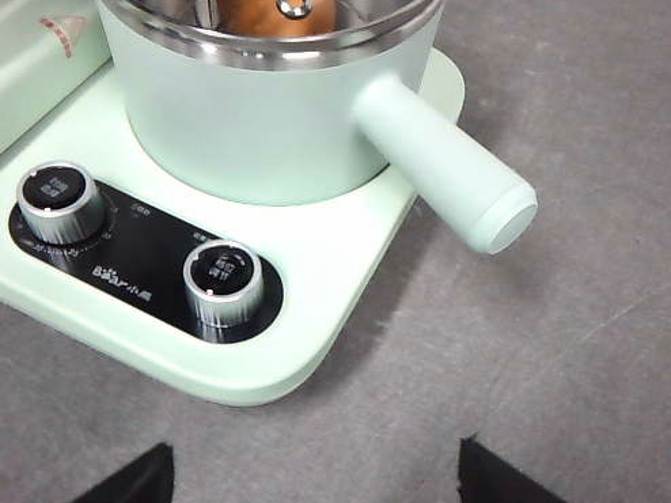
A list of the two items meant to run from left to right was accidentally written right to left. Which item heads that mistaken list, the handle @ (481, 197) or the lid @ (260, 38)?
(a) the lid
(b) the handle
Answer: b
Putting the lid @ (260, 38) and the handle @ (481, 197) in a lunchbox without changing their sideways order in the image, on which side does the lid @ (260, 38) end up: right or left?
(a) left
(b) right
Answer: a
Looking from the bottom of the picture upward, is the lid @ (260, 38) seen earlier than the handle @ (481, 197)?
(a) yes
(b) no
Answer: b
